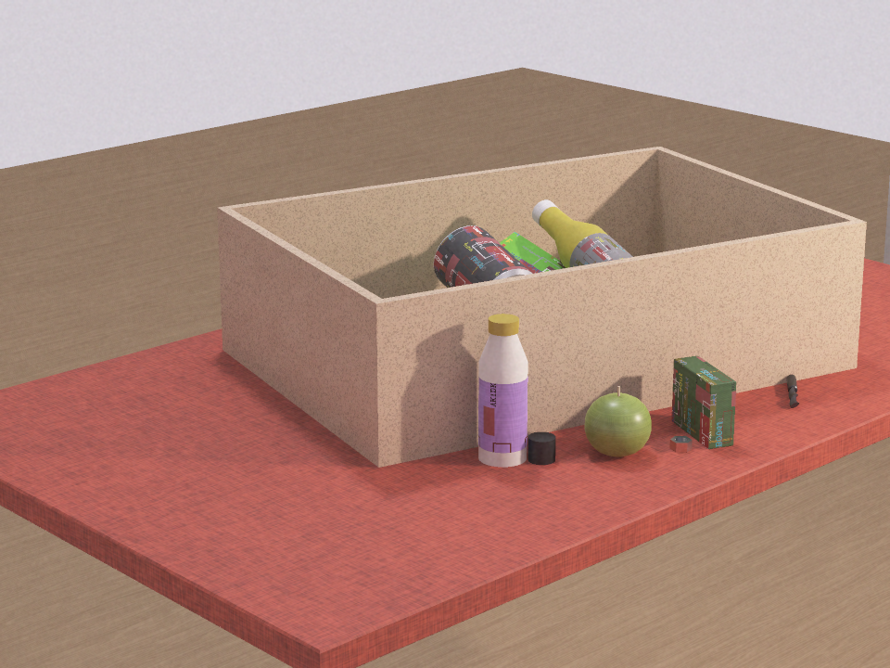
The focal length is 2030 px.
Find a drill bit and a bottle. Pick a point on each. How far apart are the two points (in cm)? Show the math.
Drill bit: pixel (792, 391), depth ≈ 218.2 cm
Bottle: pixel (502, 395), depth ≈ 198.0 cm
Difference across the image ≈ 31.7 cm
Depth difference = 218.2 − 198.0 = 20.2 cm
Straight-line distance = √(difference across the image² + depth difference²) = √(31.7² + 20.2²) = 37.6 cm
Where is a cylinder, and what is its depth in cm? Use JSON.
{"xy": [541, 448], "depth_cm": 200.3}
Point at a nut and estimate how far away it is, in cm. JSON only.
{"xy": [680, 443], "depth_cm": 203.6}
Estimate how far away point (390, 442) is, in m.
2.002
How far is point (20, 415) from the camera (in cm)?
214.2
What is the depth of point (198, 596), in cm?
175.6
